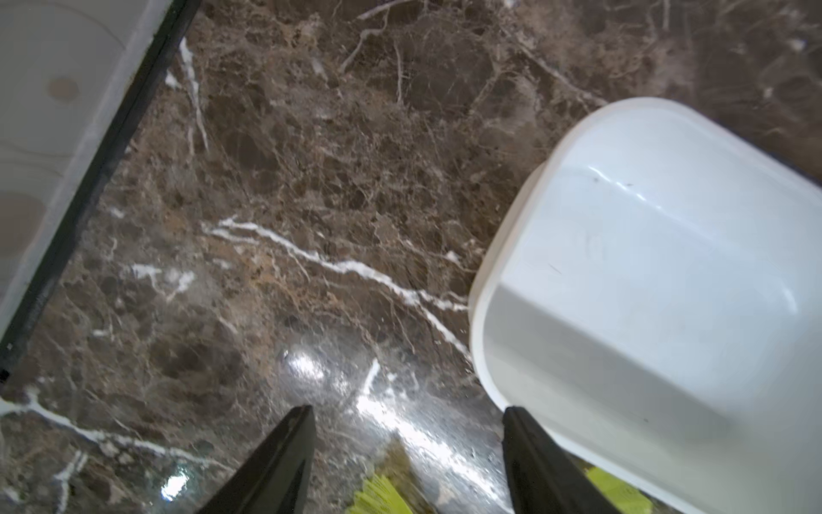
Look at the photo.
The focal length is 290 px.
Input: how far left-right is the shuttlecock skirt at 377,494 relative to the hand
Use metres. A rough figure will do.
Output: Around 0.02 m left.
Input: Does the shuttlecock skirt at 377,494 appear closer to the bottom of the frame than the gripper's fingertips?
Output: Yes.
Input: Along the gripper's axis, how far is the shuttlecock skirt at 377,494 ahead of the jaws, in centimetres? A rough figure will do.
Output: The shuttlecock skirt at 377,494: 6 cm.
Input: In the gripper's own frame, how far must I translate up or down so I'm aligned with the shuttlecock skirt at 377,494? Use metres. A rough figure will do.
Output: Shift 0.16 m down.
